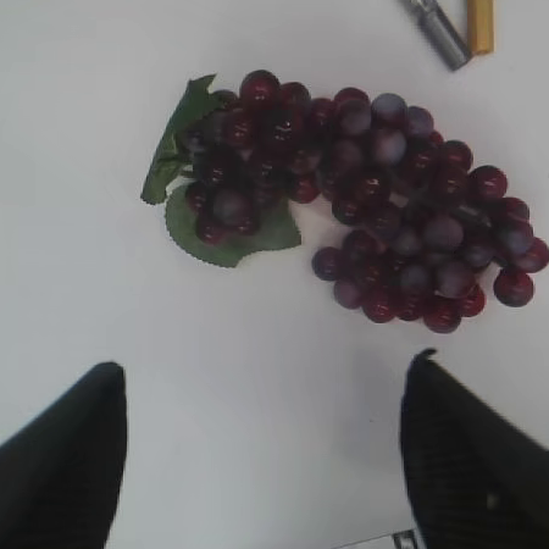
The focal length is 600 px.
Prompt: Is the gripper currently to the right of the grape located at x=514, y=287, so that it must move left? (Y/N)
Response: N.

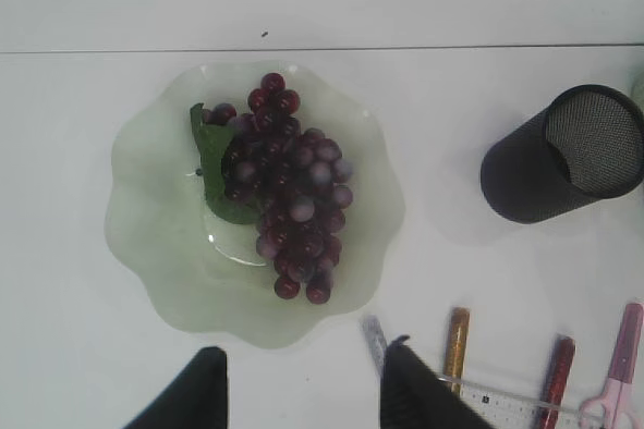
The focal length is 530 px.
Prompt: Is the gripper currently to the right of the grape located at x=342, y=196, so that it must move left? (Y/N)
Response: N.

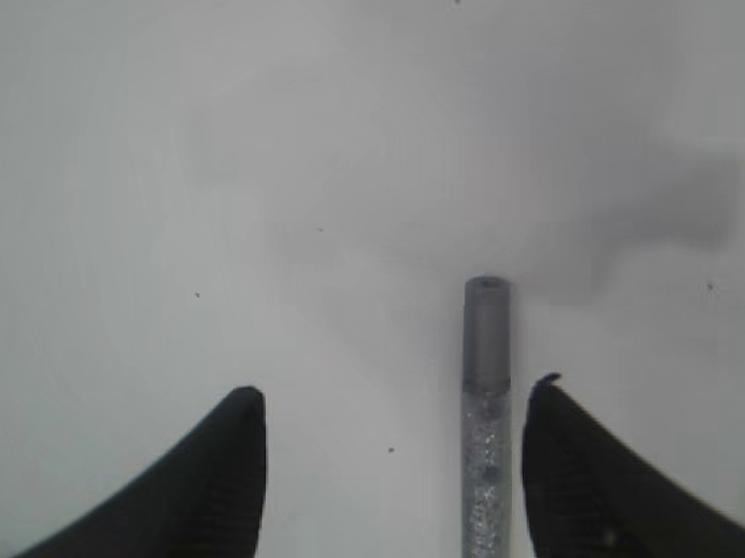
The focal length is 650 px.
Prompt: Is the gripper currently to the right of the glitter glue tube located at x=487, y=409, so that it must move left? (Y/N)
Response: N.

